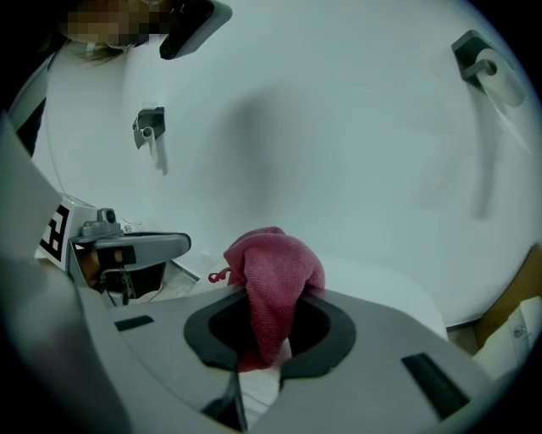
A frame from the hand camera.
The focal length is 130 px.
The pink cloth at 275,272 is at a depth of 80 mm.
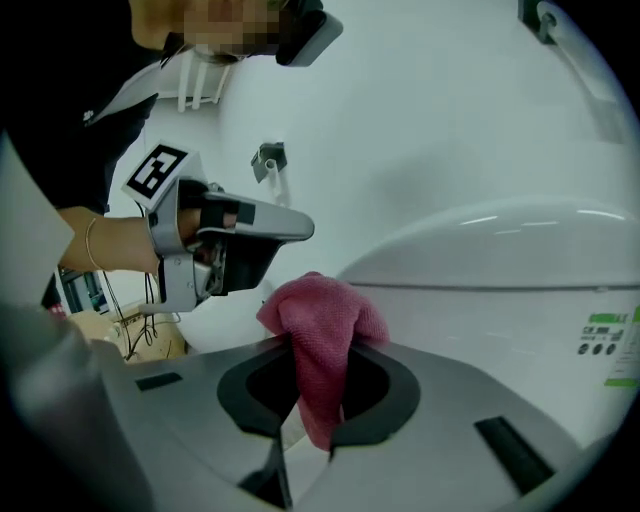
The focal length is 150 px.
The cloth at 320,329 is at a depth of 78 mm.
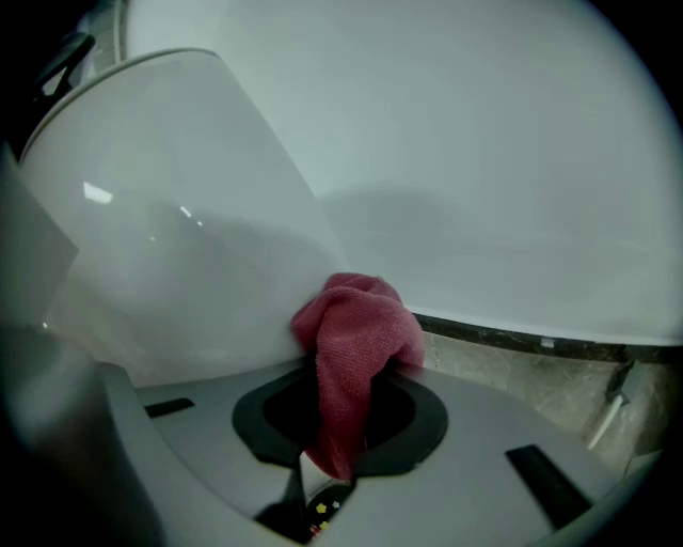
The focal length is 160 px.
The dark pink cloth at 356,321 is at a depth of 90 mm.
